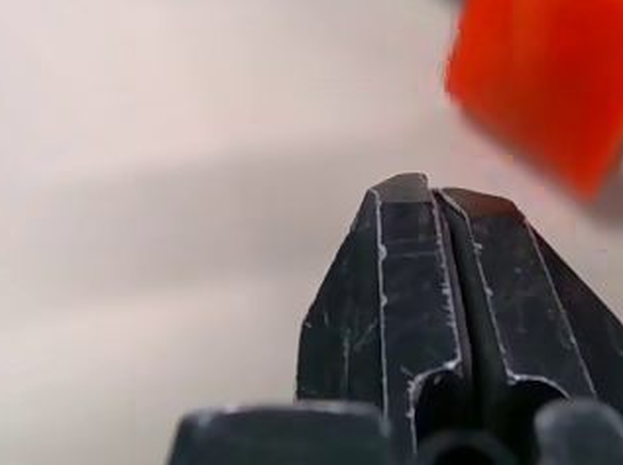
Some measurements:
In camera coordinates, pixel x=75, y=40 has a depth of 6 inches.
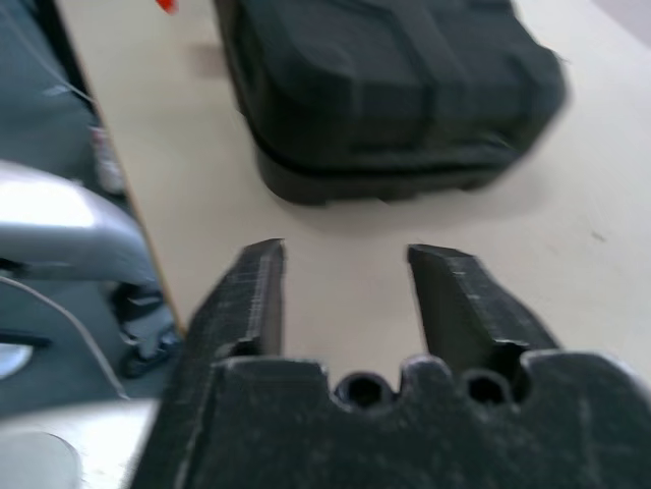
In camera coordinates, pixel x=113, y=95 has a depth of 8 inches.
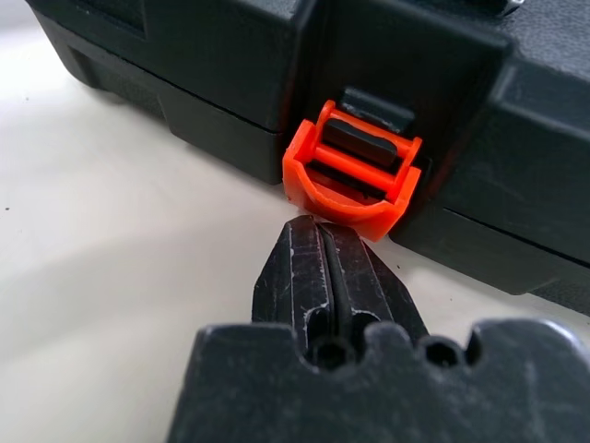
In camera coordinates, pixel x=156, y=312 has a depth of 4 inches.
